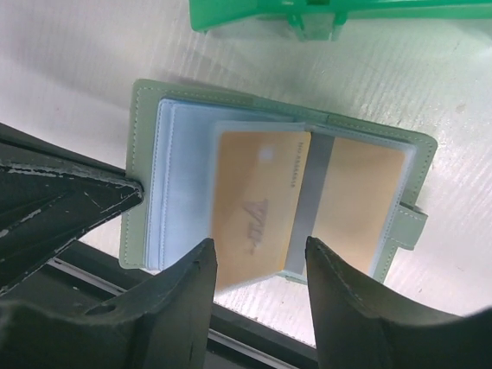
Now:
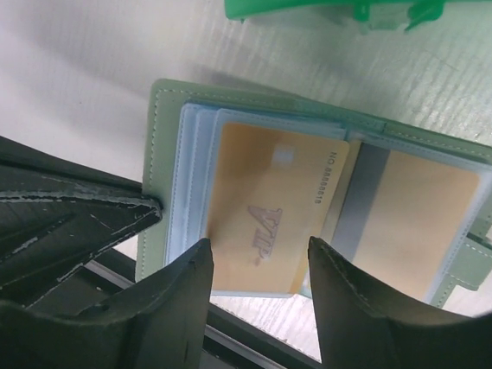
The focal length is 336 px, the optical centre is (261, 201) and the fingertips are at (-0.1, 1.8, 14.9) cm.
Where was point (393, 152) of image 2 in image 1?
[337, 138]
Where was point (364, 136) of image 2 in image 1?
[313, 127]
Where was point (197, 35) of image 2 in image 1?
[166, 48]
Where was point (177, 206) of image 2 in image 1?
[156, 189]
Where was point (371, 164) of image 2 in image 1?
[317, 148]
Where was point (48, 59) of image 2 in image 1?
[28, 69]
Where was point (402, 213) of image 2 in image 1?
[346, 188]
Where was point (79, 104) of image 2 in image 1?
[57, 111]
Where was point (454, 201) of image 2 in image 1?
[386, 175]
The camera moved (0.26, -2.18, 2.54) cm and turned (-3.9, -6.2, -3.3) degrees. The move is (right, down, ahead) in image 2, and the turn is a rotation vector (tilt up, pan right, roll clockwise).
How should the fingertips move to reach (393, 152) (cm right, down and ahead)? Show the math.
Same point in image 1: (337, 138)
Lens distortion: small
Without the rotation = (337, 138) rotated by (3.9, 6.2, 3.3) degrees = (382, 117)
Parallax in y = 117 - 152 = -35 px
Pixels from centre = 117 - 201 = -84 px
Depth = (focal length × move down - pixels from centre × move ahead) / parallax = (336 × (-2.18) - (-84) × 2.54) / (-35) = (-732.48 - (-213.36)) / (-35) = -519.12 / (-35) = 14.8 cm
Right of the camera = (x - centre x) × depth / focal length = (393 - 261) × 14.8 / 336 = 5.8 cm
Down from the camera = (y - centre y) × depth / focal length = (152 - 201) × 14.8 / 336 = -2.2 cm
From the fingertips = (right, down, depth) - fingertips = (5.8, -2.2, 14.8) - (-0.1, 1.8, 14.9) = (5.9, -4.0, -0.1) cm
Is that point where the fingertips would close? no
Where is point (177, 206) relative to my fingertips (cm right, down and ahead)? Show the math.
Same point in image 1: (156, 189)
Lens distortion: small
Without the rotation = (156, 189) rotated by (3.9, 6.2, 3.3) degrees = (196, 162)
Parallax in y = 162 - 206 = -44 px
Pixels from centre = 162 - 201 = -39 px
Depth = (focal length × move down - pixels from centre × move ahead) / parallax = (336 × (-2.18) - (-39) × 2.54) / (-44) = (-732.48 - (-99.06)) / (-44) = -633.42 / (-44) = 14.4 cm
Right of the camera = (x - centre x) × depth / focal length = (177 - 261) × 14.4 / 336 = -3.6 cm
Down from the camera = (y - centre y) × depth / focal length = (206 - 201) × 14.4 / 336 = 0.2 cm
From the fingertips = (right, down, depth) - fingertips = (-3.6, 0.2, 14.4) - (-0.1, 1.8, 14.9) = (-3.5, -1.6, -0.5) cm
Is that point where the fingertips would close? maybe
